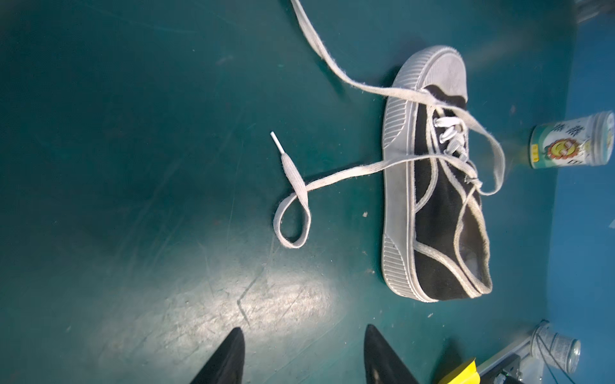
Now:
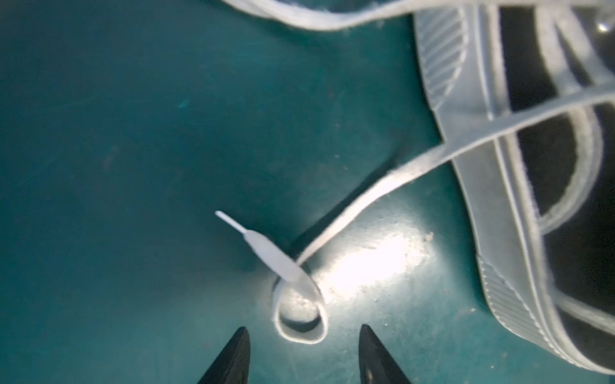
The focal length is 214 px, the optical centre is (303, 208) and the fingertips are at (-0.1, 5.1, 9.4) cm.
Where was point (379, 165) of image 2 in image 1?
[355, 161]
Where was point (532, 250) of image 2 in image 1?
[410, 221]
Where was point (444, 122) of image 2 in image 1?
[386, 154]
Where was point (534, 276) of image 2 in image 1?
[408, 235]
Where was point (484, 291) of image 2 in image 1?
[382, 257]
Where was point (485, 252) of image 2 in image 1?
[388, 230]
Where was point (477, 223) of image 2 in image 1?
[388, 212]
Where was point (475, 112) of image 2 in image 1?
[401, 152]
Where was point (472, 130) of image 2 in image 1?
[398, 159]
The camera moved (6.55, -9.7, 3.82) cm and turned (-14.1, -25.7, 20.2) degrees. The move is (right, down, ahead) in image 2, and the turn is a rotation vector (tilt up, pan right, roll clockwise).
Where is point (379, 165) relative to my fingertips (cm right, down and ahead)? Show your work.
In image 1: (355, 161)
Lens distortion: small
With the camera's turn undone = (355, 161) rotated by (14.1, 25.7, -20.2) degrees = (450, 39)
Disparity in y = 39 − 165 = -126 px
Pixels from centre = 39 − 208 = -169 px
Depth = (focal length × move down − pixels from centre × move ahead) / disparity = (214 × (-9.7) − (-169) × 3.82) / (-126) = (-2075.8 − (-645.58)) / (-126) = -1430.22 / (-126) = 11.4 cm
Right of the camera ≈ 4.0 cm
Down from the camera ≈ -2.1 cm
From the fingertips = (right, down, depth) − fingertips = (4.0, -2.1, 11.4) − (-0.1, 5.1, 9.4) = (4.1, -7.2, 2.0) cm
Would closing now pinch that exact spot? no
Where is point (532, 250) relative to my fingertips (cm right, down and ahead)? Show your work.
In image 1: (410, 221)
Lens distortion: small
With the camera's turn undone = (410, 221) rotated by (14.1, 25.7, -20.2) degrees = (573, 80)
Disparity in y = 80 − 250 = -170 px
Pixels from centre = 80 − 208 = -128 px
Depth = (focal length × move down − pixels from centre × move ahead) / disparity = (214 × (-9.7) − (-128) × 3.82) / (-170) = (-2075.8 − (-488.96)) / (-170) = -1586.84 / (-170) = 9.3 cm
Right of the camera = (x − centre x) × depth / focal length = (532 − 303) × 9.3 / 214 = 10.0 cm
Down from the camera = (y − centre y) × depth / focal length = (250 − 208) × 9.3 / 214 = 1.8 cm
From the fingertips = (right, down, depth) − fingertips = (10.0, 1.8, 9.3) − (-0.1, 5.1, 9.4) = (10.1, -3.3, -0.1) cm
Would closing now pinch that exact spot? no
